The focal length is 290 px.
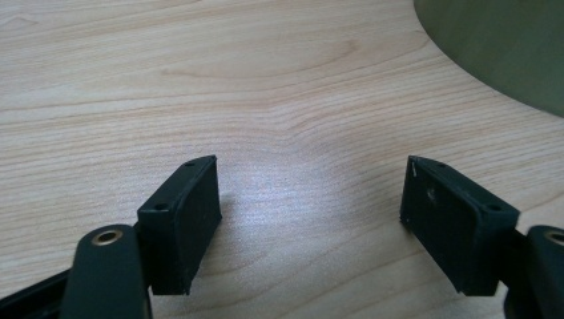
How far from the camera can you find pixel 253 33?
15.5 cm

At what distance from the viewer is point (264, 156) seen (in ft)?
0.389

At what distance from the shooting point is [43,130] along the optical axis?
12.4cm

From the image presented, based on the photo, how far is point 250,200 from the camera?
0.110 meters

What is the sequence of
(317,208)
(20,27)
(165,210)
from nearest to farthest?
(165,210), (317,208), (20,27)

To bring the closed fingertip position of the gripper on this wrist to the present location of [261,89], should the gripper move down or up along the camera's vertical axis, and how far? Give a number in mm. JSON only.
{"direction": "up", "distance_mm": 41}

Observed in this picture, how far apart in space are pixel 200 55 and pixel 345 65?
0.074m

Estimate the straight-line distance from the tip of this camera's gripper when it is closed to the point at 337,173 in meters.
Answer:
0.013

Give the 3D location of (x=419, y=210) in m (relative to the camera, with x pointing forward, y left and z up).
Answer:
(0.083, -0.040, -0.015)

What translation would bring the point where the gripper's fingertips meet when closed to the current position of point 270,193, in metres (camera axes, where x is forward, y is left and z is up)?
(-0.003, 0.014, -0.005)

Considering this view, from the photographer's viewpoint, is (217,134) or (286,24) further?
(286,24)

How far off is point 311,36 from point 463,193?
117mm

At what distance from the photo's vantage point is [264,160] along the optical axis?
118 mm

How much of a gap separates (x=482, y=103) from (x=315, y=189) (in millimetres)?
91

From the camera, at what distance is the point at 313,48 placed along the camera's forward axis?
15.0 cm

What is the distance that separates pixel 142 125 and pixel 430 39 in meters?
0.152

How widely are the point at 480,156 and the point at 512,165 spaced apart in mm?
12

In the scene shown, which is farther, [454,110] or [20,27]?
[20,27]

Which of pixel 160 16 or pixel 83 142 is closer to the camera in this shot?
pixel 83 142

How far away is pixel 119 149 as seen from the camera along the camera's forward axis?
0.120 meters

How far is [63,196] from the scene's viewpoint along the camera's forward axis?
0.109m

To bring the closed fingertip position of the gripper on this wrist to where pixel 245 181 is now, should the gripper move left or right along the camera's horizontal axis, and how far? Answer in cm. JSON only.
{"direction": "left", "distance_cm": 2.4}

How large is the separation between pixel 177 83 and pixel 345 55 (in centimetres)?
8.5

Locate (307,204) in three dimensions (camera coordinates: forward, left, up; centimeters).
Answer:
(10.9, -1.0, -1.7)

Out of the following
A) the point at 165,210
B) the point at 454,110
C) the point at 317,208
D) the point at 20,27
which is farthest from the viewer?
the point at 20,27

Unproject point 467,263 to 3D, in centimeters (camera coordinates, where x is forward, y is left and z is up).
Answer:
(6.5, -4.2, -2.4)

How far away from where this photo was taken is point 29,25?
0.516 feet
